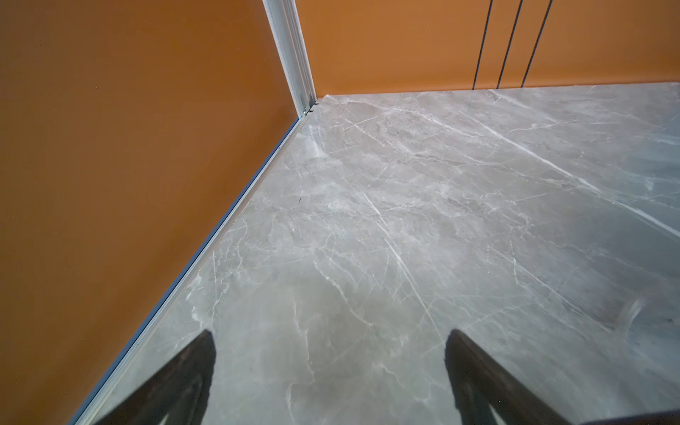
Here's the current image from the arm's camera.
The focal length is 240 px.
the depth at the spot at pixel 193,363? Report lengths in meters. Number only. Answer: 0.078
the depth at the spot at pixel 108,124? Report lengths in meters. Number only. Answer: 0.237
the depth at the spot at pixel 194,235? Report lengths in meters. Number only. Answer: 0.324
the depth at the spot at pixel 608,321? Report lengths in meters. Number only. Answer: 0.171
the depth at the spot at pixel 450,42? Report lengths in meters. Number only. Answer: 0.403
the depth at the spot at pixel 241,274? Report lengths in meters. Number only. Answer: 0.264
